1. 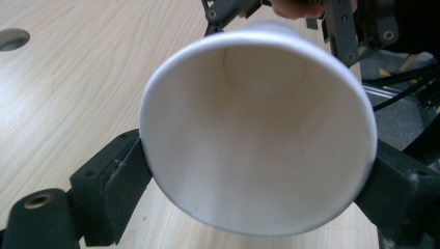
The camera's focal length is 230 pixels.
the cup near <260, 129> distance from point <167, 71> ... 7.5 centimetres
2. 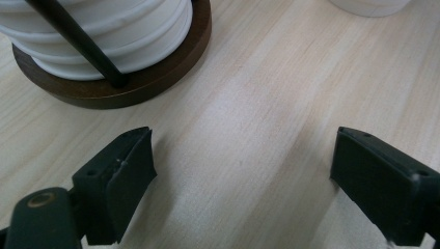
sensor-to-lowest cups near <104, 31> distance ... 8.4 centimetres
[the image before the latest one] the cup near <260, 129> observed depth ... 13.0 centimetres
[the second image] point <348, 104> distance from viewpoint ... 11.9 centimetres
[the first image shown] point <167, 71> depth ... 6.8 centimetres
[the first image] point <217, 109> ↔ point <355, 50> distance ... 9.2 centimetres
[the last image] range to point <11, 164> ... 10.4 centimetres
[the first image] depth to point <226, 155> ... 11.2 centimetres
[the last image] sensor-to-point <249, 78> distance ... 12.5 centimetres
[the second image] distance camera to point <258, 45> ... 13.4 centimetres
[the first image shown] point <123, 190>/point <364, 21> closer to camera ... point <123, 190>
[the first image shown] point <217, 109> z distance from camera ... 12.9 centimetres
